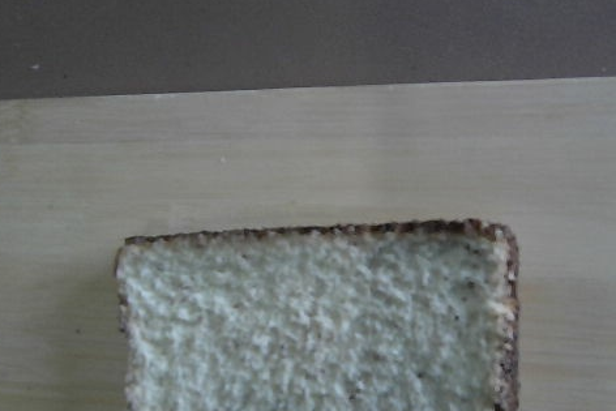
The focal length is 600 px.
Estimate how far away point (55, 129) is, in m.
0.200
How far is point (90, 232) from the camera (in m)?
0.192
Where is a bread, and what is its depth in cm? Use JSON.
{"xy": [320, 388], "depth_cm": 14.1}
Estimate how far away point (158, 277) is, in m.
0.154
